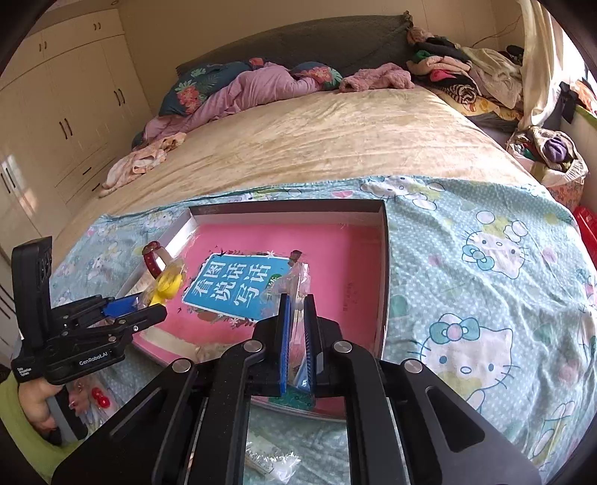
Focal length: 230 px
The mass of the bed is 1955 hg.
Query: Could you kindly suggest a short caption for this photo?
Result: Two grippers at work over a bed
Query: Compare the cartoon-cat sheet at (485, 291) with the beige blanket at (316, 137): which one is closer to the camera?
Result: the cartoon-cat sheet
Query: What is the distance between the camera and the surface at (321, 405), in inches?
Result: approximately 5.5 inches
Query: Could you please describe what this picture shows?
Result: A black gripper reaches toward a shallow pink box holding a few small items on a bed, while a person's hand holds another gripper at the left, with piles of clothes and white wardrobes in the background.
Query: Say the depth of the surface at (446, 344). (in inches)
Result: approximately 5.7 inches
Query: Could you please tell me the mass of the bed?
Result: 1955 hg
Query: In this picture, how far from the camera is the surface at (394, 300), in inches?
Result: approximately 7.5 inches
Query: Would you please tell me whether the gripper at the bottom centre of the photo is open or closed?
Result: It is nearly closed, with only a narrow gap between its two jaws.
